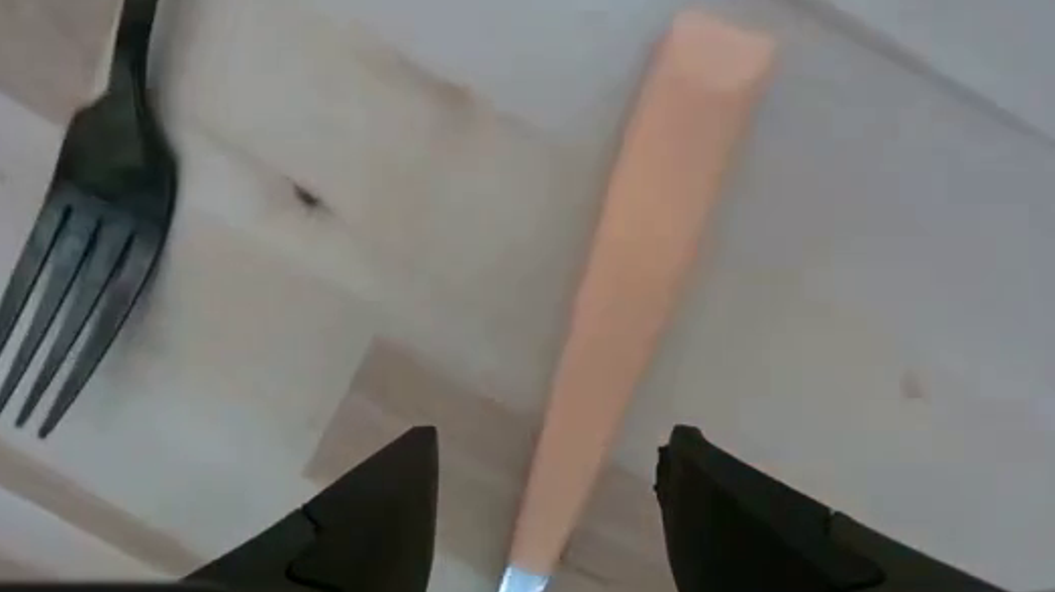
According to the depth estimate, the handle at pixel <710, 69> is 0.11 m from the camera.
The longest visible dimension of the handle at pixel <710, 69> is 0.12 m.
